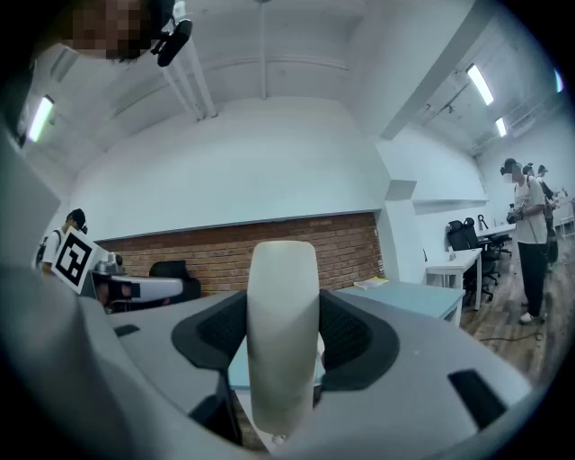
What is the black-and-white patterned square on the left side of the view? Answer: It is a printed fiducial marker, a black-and-white square tag.
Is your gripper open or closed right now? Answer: Closed on a pale object
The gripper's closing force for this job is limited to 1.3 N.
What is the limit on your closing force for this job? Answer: The closing force is limited to 1.3 N.
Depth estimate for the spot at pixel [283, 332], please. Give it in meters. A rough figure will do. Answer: 0.08 metres.
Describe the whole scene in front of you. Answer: You are in a bright indoor workspace with white walls, a strip of brick and long ceiling lights. A pale, elongated object is between your gripper's dark fingers, with a light blue-green tabletop beyond it. People stand to the left and right, and there are desks and black office chairs on the right.
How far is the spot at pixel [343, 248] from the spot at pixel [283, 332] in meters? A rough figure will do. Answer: 1.22 metres.
